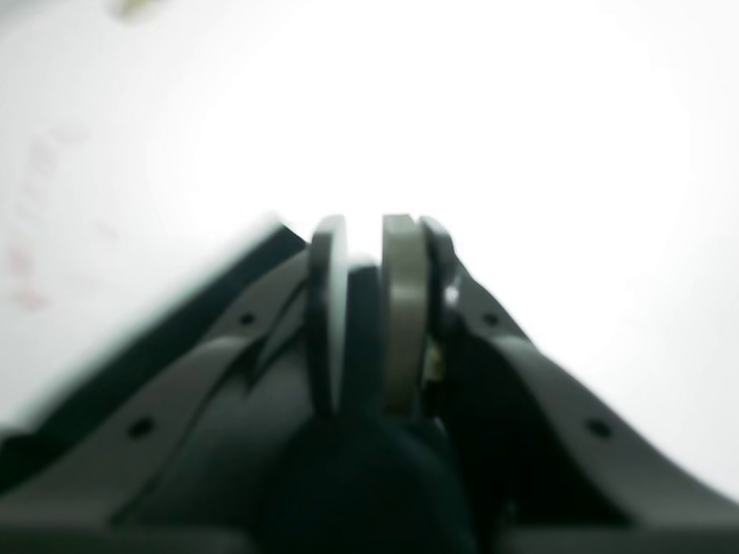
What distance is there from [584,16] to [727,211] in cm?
12.5

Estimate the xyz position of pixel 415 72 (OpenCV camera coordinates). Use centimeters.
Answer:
(2.6, -11.6, 26.4)

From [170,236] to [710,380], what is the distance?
0.274 m

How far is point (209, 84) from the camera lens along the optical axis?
0.329m

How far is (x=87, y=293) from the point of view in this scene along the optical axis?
11.42 inches

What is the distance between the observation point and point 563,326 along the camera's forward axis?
0.183 meters

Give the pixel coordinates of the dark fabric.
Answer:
(358, 476)

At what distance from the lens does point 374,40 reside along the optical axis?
286mm

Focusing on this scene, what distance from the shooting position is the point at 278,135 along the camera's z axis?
0.930ft

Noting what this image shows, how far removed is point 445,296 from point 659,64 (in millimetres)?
200

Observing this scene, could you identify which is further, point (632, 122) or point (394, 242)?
point (632, 122)

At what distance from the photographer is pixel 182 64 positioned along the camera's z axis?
351 millimetres

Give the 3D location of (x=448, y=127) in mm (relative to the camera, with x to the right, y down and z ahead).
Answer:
(41, -77, 241)

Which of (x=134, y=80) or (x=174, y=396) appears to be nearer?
(x=174, y=396)

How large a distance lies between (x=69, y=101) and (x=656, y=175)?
1.420 ft

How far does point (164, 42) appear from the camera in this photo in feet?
1.222

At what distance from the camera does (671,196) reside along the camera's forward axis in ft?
0.615

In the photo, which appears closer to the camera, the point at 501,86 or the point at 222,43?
the point at 501,86
